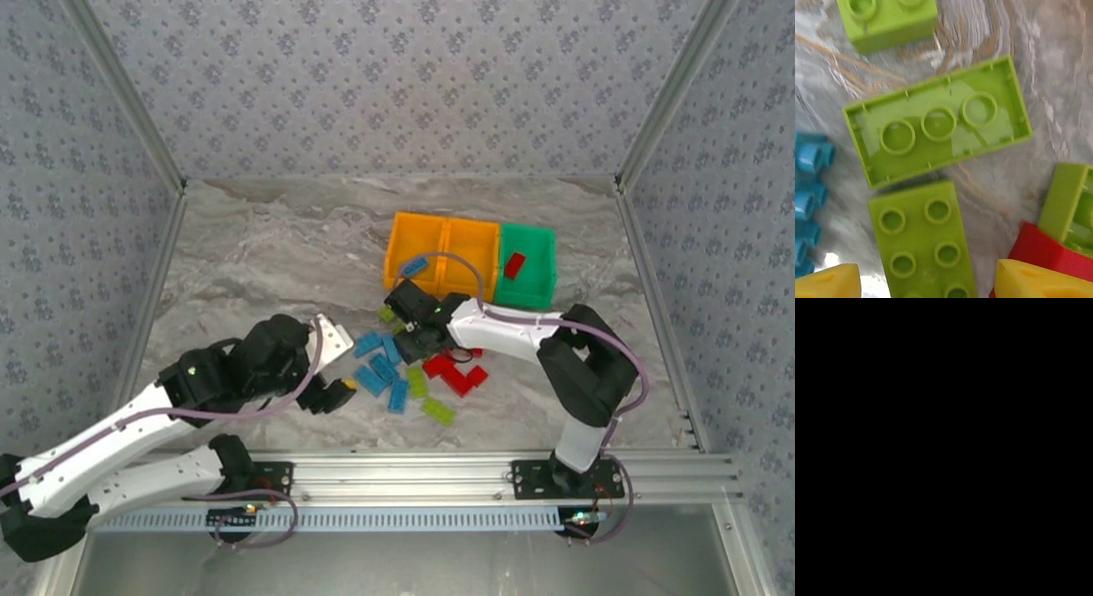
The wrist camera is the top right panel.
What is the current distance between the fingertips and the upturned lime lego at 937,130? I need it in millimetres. 52 mm.
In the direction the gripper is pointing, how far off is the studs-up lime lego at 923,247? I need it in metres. 0.007 m.
